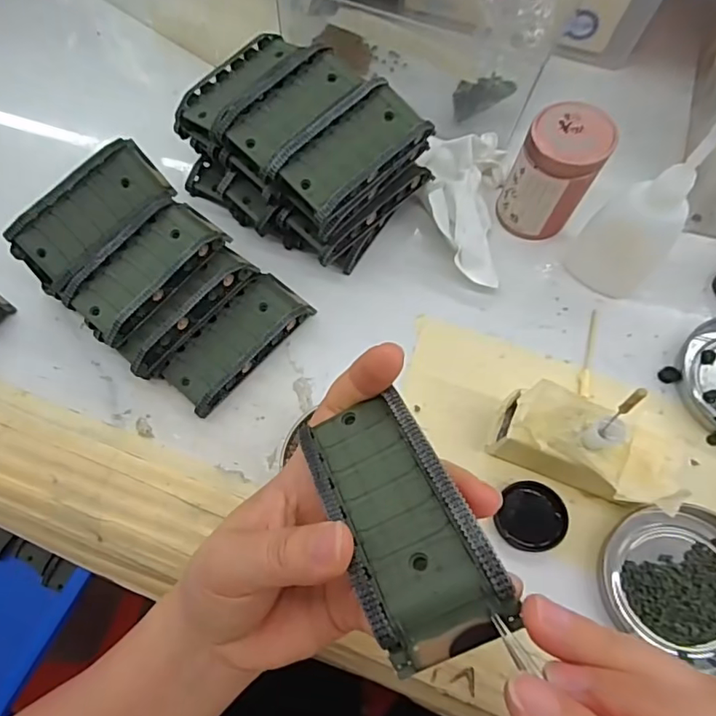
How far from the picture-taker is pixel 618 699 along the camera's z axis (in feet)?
0.453

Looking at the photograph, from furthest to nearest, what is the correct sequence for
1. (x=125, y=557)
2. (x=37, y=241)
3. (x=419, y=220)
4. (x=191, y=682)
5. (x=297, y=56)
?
(x=419, y=220), (x=297, y=56), (x=37, y=241), (x=125, y=557), (x=191, y=682)

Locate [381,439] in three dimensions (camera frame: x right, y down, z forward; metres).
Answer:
(0.007, 0.032, 0.203)

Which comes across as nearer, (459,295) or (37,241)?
(37,241)

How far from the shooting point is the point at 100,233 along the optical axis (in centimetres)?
30.9

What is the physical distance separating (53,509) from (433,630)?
22.1cm

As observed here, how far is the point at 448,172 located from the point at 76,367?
0.893 ft

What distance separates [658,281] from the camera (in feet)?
1.203

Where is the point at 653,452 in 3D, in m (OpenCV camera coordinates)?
(0.139, 0.048, 0.282)

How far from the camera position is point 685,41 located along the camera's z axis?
1.529 ft

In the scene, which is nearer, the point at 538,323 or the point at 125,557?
the point at 125,557

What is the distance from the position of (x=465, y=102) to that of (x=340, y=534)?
337mm

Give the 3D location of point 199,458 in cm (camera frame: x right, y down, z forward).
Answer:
(-9.2, 5.9, 29.3)

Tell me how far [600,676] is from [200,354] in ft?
0.800

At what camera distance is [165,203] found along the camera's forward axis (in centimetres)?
31.7

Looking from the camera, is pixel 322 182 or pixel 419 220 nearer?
pixel 322 182

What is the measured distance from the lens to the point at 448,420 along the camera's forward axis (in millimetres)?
316

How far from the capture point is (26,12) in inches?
18.40

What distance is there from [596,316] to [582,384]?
4.8cm

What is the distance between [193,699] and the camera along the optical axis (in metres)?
0.225

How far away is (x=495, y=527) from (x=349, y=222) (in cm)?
19.1

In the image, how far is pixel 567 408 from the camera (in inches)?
11.42

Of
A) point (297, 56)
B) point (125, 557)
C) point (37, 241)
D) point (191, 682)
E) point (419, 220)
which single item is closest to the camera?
point (191, 682)
